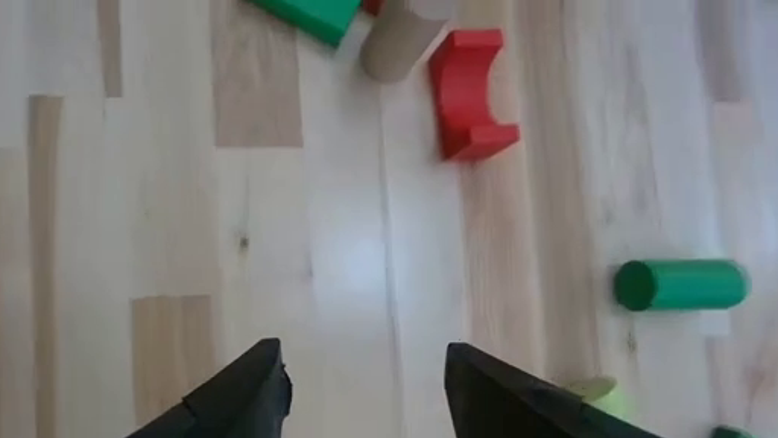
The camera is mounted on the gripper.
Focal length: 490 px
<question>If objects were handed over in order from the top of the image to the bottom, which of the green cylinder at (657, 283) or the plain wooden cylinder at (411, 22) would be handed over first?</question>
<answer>the plain wooden cylinder</answer>
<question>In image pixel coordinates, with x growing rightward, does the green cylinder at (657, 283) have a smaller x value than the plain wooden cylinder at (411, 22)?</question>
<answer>no</answer>
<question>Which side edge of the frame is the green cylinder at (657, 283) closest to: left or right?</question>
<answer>right</answer>
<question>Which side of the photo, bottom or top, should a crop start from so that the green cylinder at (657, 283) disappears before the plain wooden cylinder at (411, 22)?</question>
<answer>bottom</answer>
